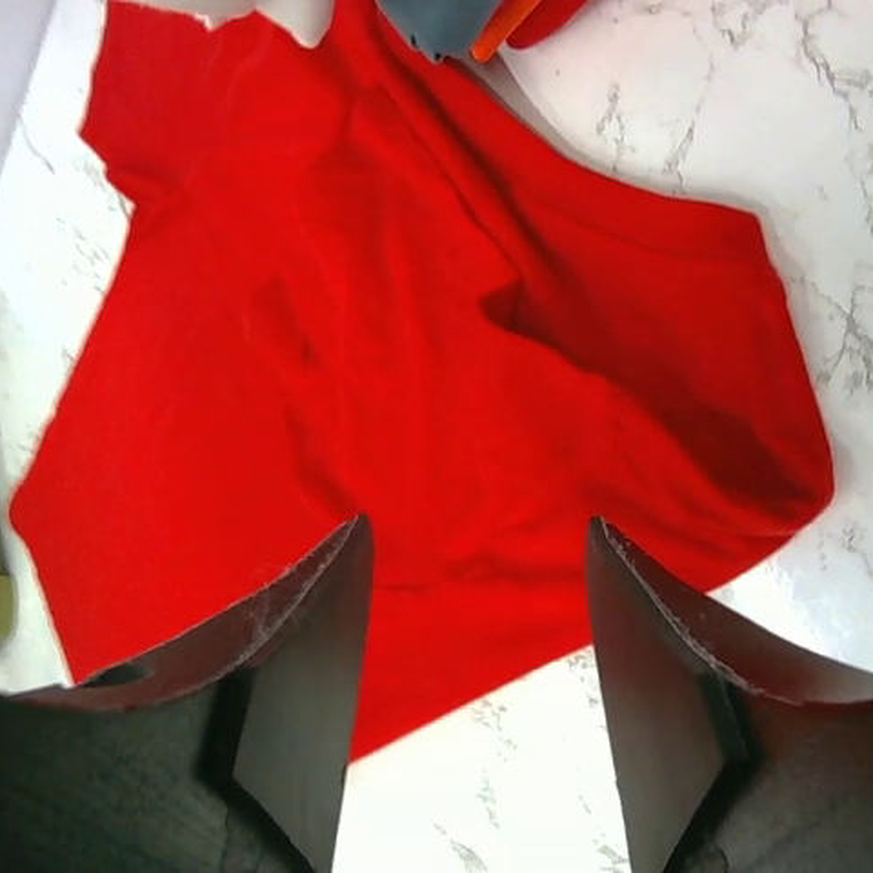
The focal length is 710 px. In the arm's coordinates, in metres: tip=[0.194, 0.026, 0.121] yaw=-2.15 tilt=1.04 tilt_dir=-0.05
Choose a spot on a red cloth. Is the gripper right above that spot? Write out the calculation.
Red cloth: pixel (377, 308)
Where the gripper would land: (684, 496)
Gap right in the image ≈ -0.142 m
Gap up in the image ≈ 0.074 m
Image right, in the arm's axes = (cos(yaw), sin(yaw)) = (cos(-2.15), sin(-2.15)) = (-0.547, -0.837)
Image up, in the arm's axes = (-sin(yaw), cos(yaw)) = (0.837, -0.547)
Move = gap right * image right + gap up * image up = -0.142 * (-0.547, -0.837) + 0.074 * (0.837, -0.547) = (0.140, 0.078) m
Target = tip + move = (0.194, 0.026) + (0.140, 0.078) = (0.334, 0.104) m
Distance to move = sqrt(0.140^2 + 0.078^2) = 0.160 m
Lined up (within 0.02 m)? 0.160 >= 0.02, so no
